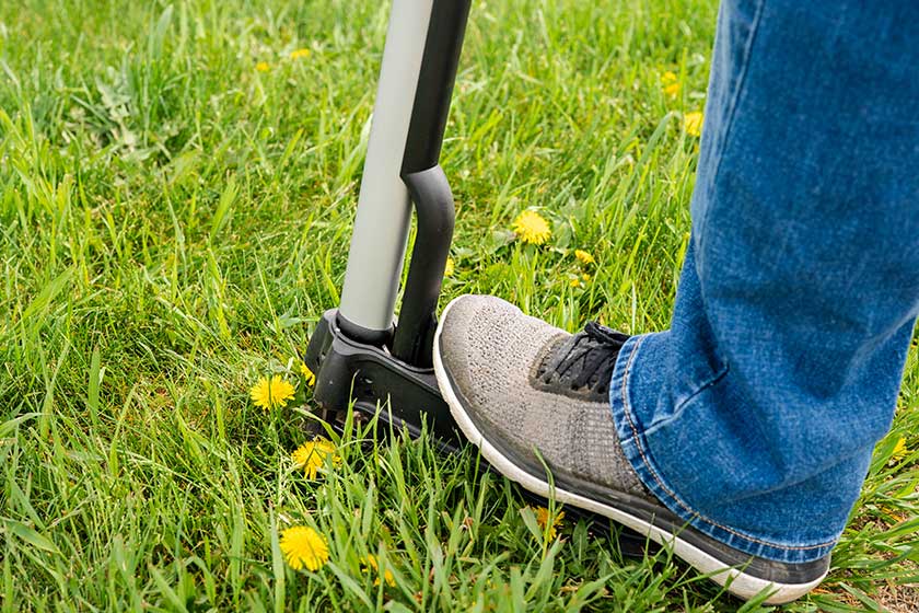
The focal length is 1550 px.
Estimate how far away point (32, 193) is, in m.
1.192
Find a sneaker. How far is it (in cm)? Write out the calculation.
Pixel: (574, 434)
Endpoints: (443, 319), (788, 601)
Size in the image = sqrt((788 - 443)**2 + (601 - 319)**2) = 446 px
Physical size ~ 27.8 cm
Depth = focal length * physical size / size in the image = 1550 * 27.8 / 446 = 96.6 cm
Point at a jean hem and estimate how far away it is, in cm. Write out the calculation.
Pixel: (669, 492)
Endpoints: (609, 384), (782, 562)
Size in the image = sqrt((782 - 609)**2 + (562 - 384)**2) = 248 px
Physical size ~ 14.8 cm
Depth = focal length * physical size / size in the image = 1550 * 14.8 / 248 = 92.5 cm
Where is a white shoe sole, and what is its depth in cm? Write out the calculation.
Pixel: (614, 513)
Endpoints: (437, 376), (784, 602)
Size in the image = sqrt((784 - 437)**2 + (602 - 376)**2) = 414 px
Physical size ~ 25.1 cm
Depth = focal length * physical size / size in the image = 1550 * 25.1 / 414 = 94.0 cm
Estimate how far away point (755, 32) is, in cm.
76.3
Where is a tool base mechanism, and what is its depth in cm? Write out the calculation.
Pixel: (406, 404)
Endpoints: (311, 345), (655, 552)
Size in the image = sqrt((655 - 311)**2 + (552 - 345)**2) = 401 px
Physical size ~ 25.9 cm
Depth = focal length * physical size / size in the image = 1550 * 25.9 / 401 = 100.1 cm
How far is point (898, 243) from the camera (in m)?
0.783
